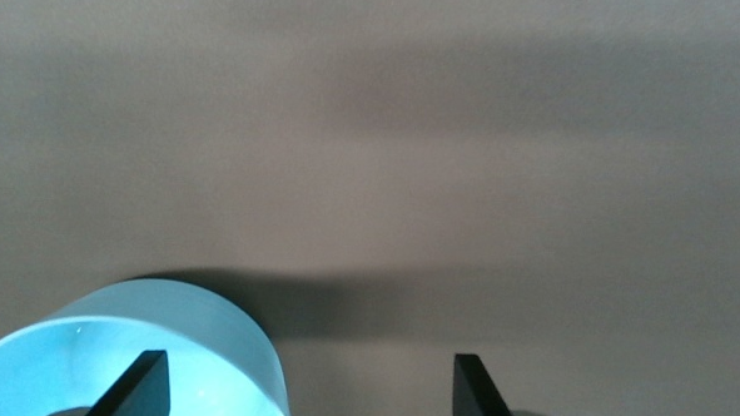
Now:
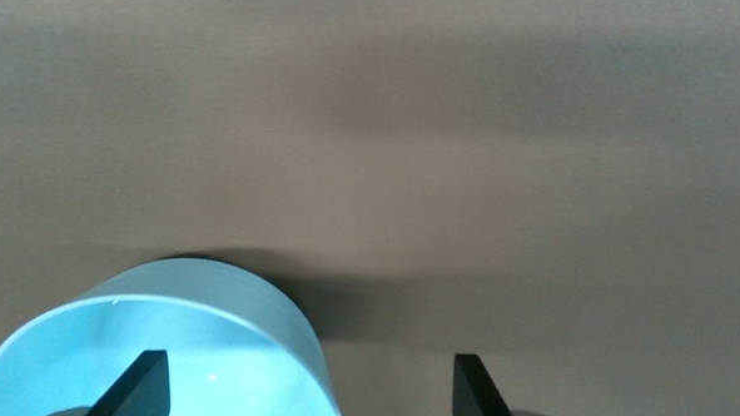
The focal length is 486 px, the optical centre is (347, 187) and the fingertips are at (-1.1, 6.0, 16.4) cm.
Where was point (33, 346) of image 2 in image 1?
[3, 364]
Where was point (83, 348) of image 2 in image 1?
[51, 367]
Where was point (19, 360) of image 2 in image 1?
out of view
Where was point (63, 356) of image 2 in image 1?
[32, 374]
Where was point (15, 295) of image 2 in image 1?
out of view
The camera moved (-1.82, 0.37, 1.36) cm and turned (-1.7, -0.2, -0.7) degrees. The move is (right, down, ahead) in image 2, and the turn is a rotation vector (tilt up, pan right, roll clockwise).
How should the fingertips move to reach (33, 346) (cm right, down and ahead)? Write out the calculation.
Match in image 1: (3, 364)
Lens distortion: small
With the camera's turn undone = (3, 364) rotated by (1.7, 0.2, 0.7) degrees = (7, 343)
Parallax in x = 7 - 33 = -26 px
Pixels from centre = 7 - 347 = -340 px
Depth = (focal length × move right - pixels from centre × move ahead) / parallax = (486 × (-1.82) - (-340) × 1.36) / (-26) = (-884.52 - (-462.4)) / (-26) = -422.12 / (-26) = 16.2 cm
Right of the camera ≈ -10.6 cm
Down from the camera ≈ 5.4 cm
From the fingertips = (right, down, depth) - fingertips = (-10.6, 5.4, 16.2) - (-1.1, 6.0, 16.4) = (-9.5, -0.6, -0.2) cm
Would closing now pinch that exact spot? no
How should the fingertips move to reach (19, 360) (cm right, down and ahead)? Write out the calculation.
Match in image 1: out of view, so can't triangulate
Depth ≈ 15.4 cm
Right of the camera = (x - centre x) × depth / focal length = (19 - 347) × 15.4 / 486 = -10.4 cm
Down from the camera = (y - centre y) × depth / focal length = (360 - 187) × 15.4 / 486 = 5.5 cm
From the fingertips = (right, down, depth) - fingertips = (-10.4, 5.5, 15.4) - (-1.1, 6.0, 16.4) = (-9.3, -0.5, -1.0) cm
Would closing now pinch that exact spot? no
